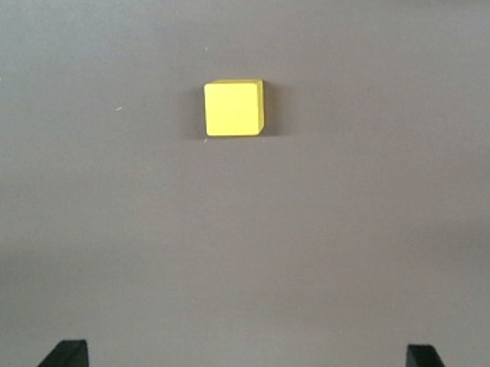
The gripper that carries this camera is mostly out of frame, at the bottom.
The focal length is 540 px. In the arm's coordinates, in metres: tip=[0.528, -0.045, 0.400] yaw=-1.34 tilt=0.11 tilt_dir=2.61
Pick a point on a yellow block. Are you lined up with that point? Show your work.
Yellow block: at (233, 102)
Where the gripper would land: (304, 142)
Gap right in the image ≈ -0.063 m
Gap up in the image ≈ 0.046 m
Image right, in the arm's axes = (cos(yaw), sin(yaw)) = (cos(-1.34), sin(-1.34)) = (0.229, -0.973)
Image up, in the arm's axes = (-sin(yaw), cos(yaw)) = (0.973, 0.229)
Move = gap right * image right + gap up * image up = -0.063 * (0.229, -0.973) + 0.046 * (0.973, 0.229) = (0.030, 0.072) m
Goal = tip + move = (0.528, -0.045) + (0.030, 0.072) = (0.558, 0.027) m
Length of the move = sqrt(0.030^2 + 0.072^2) = 0.078 m
Lined up (within 0.02 m)? 0.078 >= 0.02, so no
